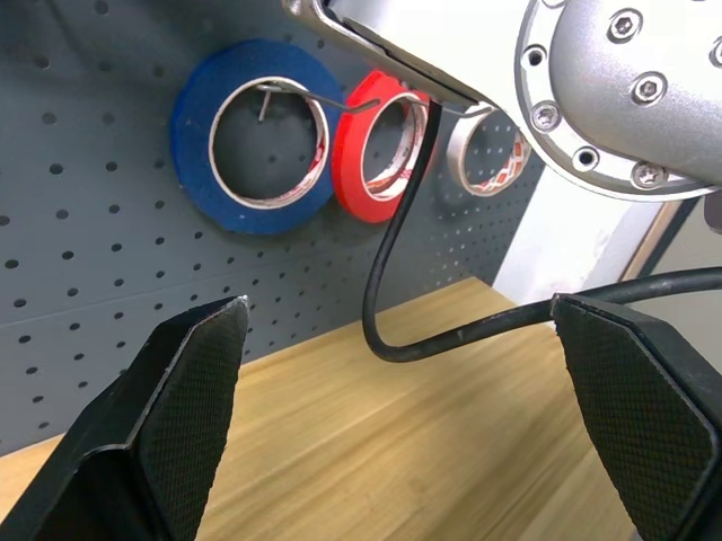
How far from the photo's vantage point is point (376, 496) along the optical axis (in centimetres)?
30.6

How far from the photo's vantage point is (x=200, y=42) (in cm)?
21.6

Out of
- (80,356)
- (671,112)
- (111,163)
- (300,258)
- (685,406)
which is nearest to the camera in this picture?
(685,406)

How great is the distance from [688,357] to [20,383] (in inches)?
12.69

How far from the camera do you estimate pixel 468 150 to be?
42.1 centimetres

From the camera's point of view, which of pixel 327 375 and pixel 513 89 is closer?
pixel 513 89

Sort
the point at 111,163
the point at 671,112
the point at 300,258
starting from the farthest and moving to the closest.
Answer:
the point at 300,258, the point at 111,163, the point at 671,112

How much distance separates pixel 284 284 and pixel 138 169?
15.1 cm

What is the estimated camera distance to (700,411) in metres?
0.061

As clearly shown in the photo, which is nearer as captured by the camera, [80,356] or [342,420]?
[80,356]

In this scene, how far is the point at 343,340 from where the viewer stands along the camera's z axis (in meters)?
0.433

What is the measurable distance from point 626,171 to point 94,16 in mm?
213

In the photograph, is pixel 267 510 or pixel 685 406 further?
pixel 267 510

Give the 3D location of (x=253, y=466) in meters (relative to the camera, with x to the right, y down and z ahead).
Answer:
(-0.073, 0.135, 0.305)

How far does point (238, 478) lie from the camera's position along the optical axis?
29.5 centimetres

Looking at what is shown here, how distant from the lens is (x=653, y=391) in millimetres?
68

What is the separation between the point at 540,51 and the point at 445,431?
324 millimetres

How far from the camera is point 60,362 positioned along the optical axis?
0.270m

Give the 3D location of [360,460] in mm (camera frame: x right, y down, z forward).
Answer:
(1, 141, 327)

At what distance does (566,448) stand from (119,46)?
42.9cm

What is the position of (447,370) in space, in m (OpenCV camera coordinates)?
(0.086, 0.097, 0.432)

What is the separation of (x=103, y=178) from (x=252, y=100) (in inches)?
3.53

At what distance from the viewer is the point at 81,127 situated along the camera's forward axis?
207mm
